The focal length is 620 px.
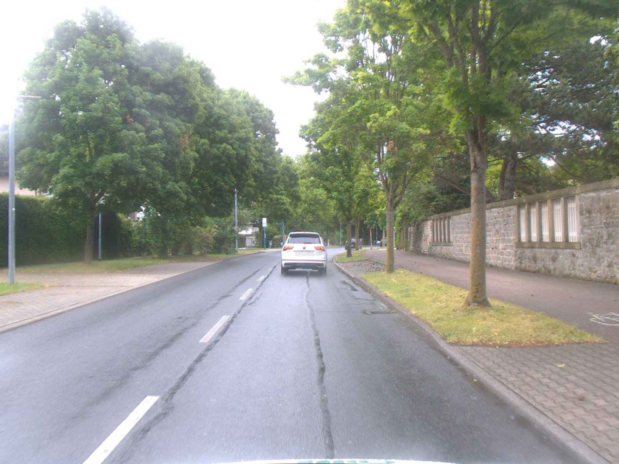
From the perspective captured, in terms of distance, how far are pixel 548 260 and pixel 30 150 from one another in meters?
18.8

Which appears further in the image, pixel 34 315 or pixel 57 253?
pixel 57 253

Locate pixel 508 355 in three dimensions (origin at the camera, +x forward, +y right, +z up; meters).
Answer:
(7.90, 2.53, -1.50)

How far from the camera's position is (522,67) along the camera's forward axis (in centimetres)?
1055

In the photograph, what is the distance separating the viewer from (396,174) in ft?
64.7

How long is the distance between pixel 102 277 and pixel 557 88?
743 inches

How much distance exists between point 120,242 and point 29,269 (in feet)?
52.0

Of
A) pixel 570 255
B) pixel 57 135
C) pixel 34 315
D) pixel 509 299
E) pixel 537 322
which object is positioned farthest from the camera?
pixel 57 135

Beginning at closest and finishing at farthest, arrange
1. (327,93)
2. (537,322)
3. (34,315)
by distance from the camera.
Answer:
1. (537,322)
2. (34,315)
3. (327,93)

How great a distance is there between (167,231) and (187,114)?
9.97m

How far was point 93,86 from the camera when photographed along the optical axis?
930 inches

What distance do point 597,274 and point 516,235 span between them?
600 centimetres

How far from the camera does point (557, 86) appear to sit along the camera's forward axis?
24985mm

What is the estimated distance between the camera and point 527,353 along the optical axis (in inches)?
309

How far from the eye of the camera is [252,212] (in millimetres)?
69225

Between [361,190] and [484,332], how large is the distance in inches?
1159

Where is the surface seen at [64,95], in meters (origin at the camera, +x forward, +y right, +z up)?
(23.16, -9.06, 4.81)

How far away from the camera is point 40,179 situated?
24.7m

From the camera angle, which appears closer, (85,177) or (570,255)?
(570,255)

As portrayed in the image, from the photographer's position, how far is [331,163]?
41958 millimetres

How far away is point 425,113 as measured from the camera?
22151mm

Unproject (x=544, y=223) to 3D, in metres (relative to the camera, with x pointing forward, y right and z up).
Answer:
(19.51, 7.35, 0.26)

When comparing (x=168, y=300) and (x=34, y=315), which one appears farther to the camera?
(x=168, y=300)
